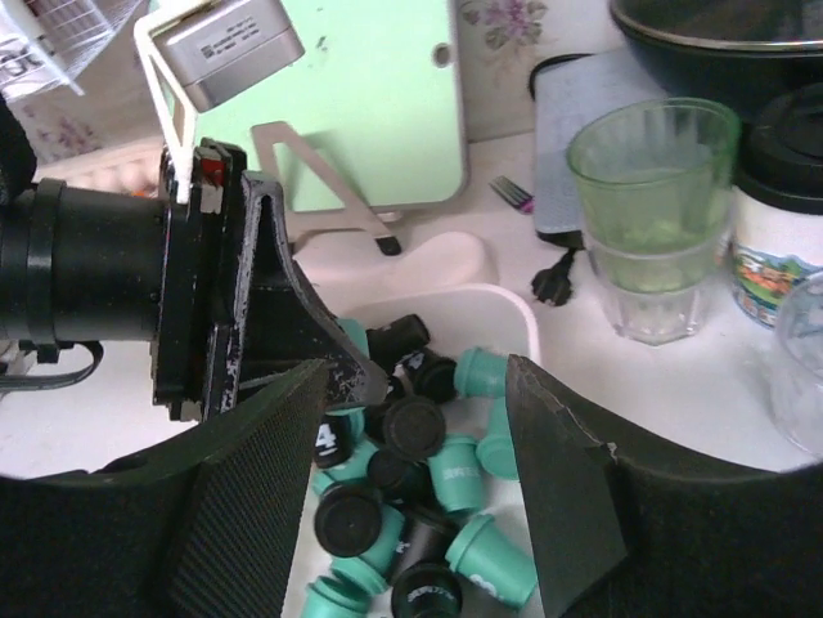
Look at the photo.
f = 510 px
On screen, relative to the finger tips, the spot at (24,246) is higher.
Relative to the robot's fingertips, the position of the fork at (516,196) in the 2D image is higher.
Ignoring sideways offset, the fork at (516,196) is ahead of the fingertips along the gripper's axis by 308 mm.
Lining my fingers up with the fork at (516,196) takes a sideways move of 101 mm right.
